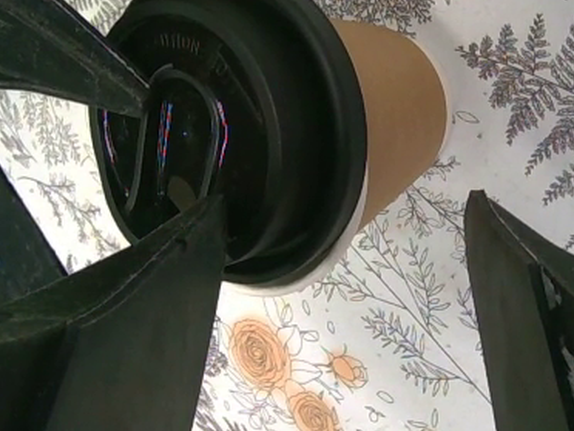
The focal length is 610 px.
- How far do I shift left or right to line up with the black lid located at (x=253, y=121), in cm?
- 2.2 centimetres to the left
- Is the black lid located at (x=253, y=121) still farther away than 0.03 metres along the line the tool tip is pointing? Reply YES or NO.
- NO
